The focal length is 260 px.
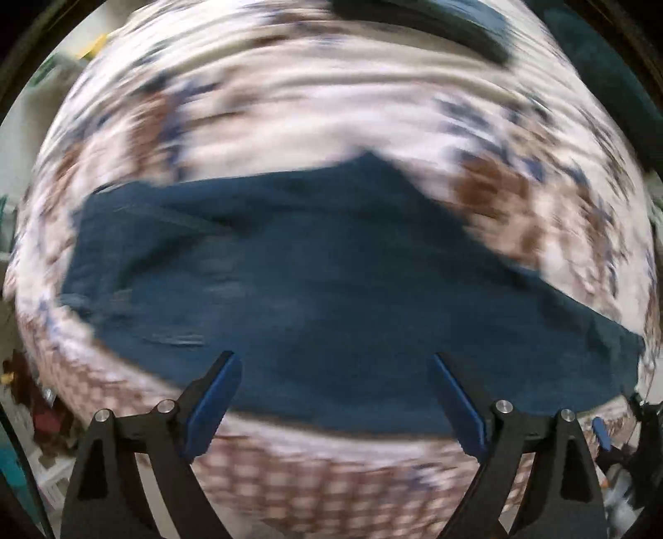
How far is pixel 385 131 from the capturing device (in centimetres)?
21.6

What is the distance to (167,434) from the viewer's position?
55 millimetres

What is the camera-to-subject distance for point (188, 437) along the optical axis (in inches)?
2.38

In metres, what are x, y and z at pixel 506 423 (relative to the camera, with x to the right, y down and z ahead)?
(0.057, 0.046, 0.060)

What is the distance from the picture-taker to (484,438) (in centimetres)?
6.0

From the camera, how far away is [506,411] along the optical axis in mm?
65

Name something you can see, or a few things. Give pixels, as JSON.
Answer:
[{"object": "pants", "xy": [323, 290]}, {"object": "bedspread", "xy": [289, 99]}]

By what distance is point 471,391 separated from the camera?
8.0cm

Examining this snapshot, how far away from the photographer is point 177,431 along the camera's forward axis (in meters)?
0.060

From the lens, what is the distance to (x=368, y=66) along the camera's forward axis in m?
0.214
